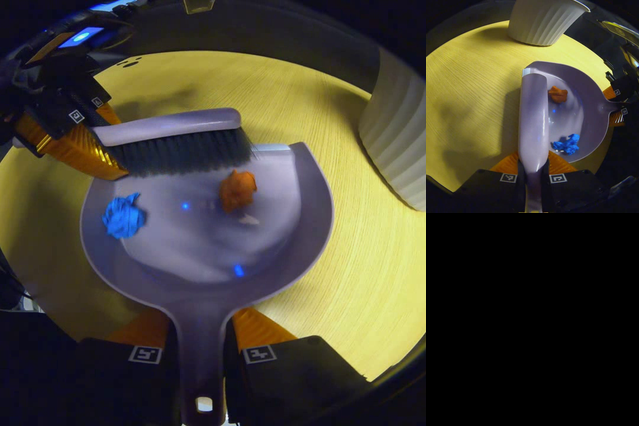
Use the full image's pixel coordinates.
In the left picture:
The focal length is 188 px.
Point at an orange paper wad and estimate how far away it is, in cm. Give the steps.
Pixel: (237, 189)
Opposite edges: (218, 194), (256, 185)
Apparent size = √((256 − 218)² + (194 − 185)²) = 39 px
Actual size ≈ 3.3 cm
Depth = focal length × actual size ÷ apparent size = 188 × 3.3 ÷ 39 = 15.9 cm
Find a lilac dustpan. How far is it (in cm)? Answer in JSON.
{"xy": [205, 236], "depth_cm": 15.4}
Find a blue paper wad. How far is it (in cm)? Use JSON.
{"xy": [123, 216], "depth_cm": 16.0}
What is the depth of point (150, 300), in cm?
11.7
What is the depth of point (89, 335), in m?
0.138
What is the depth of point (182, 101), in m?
0.222
